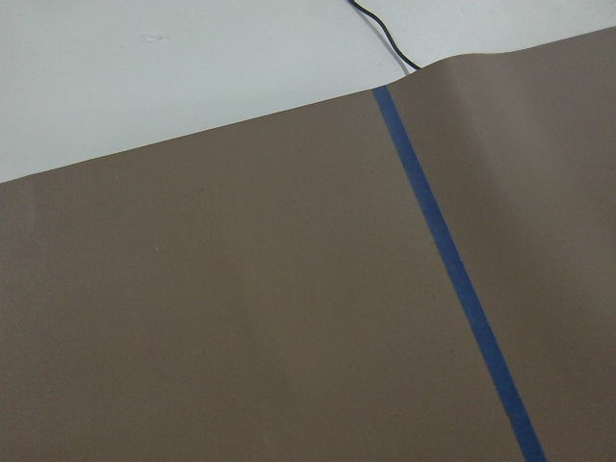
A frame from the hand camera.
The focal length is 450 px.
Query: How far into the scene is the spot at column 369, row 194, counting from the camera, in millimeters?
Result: The camera is separated from the spot at column 369, row 194 by 276 millimeters.
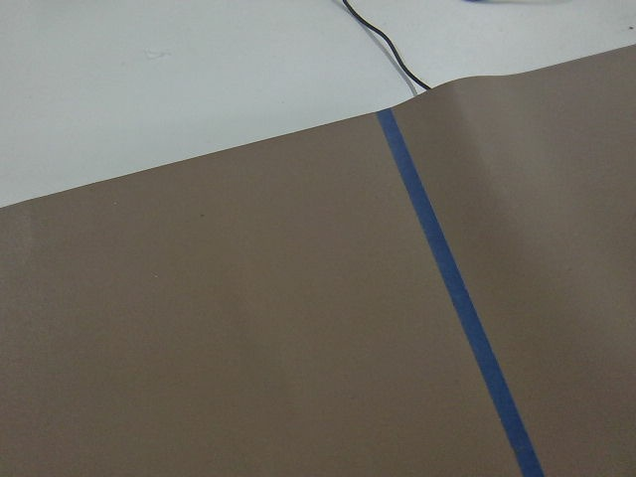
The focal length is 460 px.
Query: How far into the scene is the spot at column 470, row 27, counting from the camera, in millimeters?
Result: The camera is separated from the spot at column 470, row 27 by 470 millimeters.
